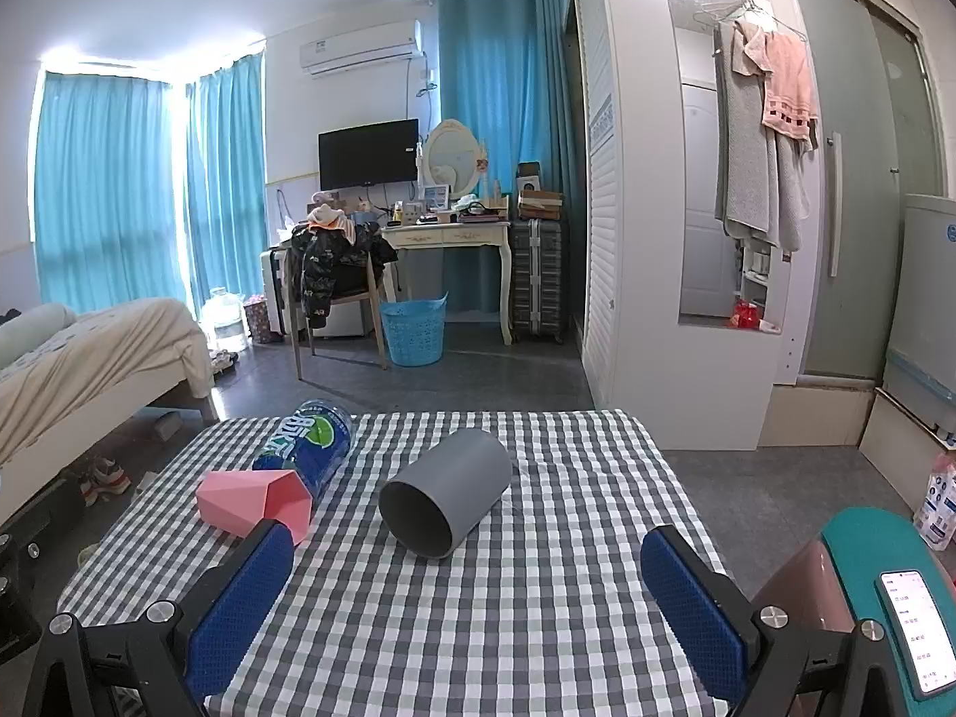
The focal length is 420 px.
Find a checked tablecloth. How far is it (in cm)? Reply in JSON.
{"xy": [470, 627], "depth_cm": 24.9}
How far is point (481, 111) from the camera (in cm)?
221.5
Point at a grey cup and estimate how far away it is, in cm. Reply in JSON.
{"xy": [446, 496], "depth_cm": 29.0}
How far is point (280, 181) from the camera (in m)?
2.62
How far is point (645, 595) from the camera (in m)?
0.26
